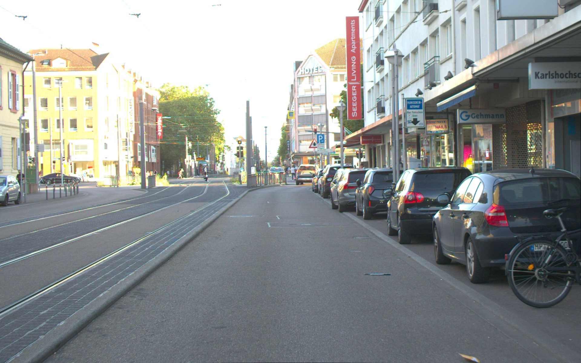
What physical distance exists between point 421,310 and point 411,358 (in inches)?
111

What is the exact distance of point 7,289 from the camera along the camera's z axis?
12725 millimetres

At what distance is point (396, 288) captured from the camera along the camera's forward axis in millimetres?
13303

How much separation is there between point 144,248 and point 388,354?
11.1 meters

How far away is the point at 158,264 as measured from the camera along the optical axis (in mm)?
15770

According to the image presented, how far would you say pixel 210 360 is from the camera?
27.3ft

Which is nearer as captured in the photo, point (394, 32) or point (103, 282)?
point (103, 282)

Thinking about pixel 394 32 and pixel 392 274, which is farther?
pixel 394 32

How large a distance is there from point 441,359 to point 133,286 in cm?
541

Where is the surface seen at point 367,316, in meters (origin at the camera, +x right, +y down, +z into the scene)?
(0.82, 1.42, 10.69)

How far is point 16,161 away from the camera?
2503 inches

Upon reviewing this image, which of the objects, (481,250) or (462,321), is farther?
(481,250)

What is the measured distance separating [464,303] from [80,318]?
4.38 m

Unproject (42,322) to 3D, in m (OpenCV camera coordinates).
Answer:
(-2.33, 1.36, 9.85)

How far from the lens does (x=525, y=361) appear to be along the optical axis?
8.35m

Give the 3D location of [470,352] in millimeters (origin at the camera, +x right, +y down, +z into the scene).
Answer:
(1524, 1451, 8686)

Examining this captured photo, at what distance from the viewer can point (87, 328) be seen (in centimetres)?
951

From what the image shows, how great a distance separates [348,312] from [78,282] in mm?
4031

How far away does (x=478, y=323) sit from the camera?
405 inches

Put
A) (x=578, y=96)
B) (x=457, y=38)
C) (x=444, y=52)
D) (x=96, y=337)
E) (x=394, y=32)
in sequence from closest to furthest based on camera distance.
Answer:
(x=96, y=337) < (x=578, y=96) < (x=457, y=38) < (x=444, y=52) < (x=394, y=32)

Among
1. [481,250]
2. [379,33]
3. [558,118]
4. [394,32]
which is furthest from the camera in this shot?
[379,33]

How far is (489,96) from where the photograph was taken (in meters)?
29.1

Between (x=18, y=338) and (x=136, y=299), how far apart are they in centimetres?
320
